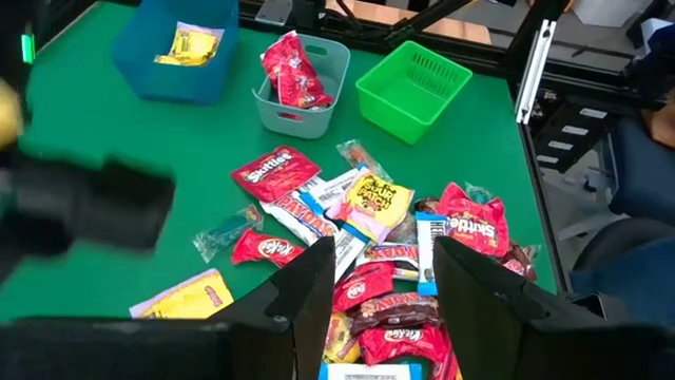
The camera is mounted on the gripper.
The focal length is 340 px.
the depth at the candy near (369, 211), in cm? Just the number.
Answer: 36.9
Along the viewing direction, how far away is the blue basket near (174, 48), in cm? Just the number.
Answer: 50.2
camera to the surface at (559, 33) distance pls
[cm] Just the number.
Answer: 233.0
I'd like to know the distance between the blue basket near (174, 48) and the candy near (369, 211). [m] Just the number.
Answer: 0.387
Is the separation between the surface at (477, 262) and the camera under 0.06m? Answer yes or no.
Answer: No
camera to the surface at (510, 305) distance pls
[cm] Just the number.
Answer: 6.2
